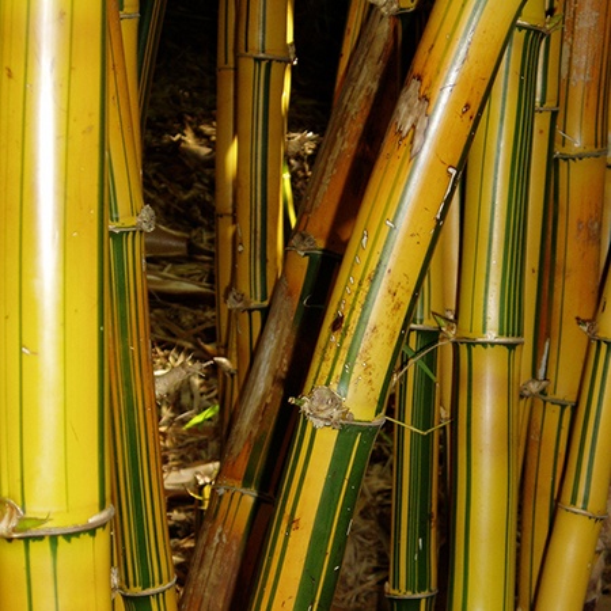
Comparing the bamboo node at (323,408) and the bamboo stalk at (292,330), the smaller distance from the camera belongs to the bamboo node.
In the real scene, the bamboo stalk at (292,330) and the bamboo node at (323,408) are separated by 1.1 feet, point to point.
